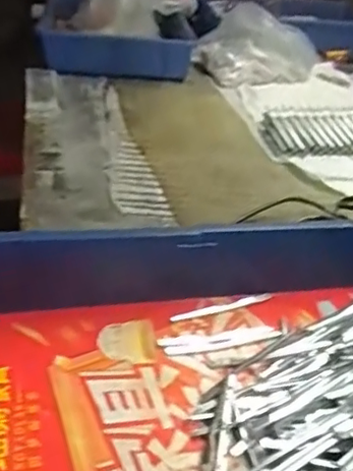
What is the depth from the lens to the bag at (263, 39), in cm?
123.0
